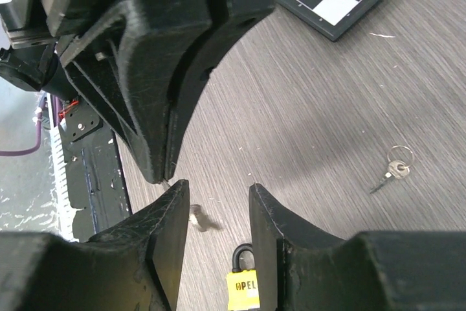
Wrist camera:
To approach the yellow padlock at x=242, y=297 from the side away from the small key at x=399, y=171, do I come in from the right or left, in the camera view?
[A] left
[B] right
A
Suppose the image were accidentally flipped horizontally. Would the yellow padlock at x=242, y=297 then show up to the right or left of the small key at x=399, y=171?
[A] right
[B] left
A
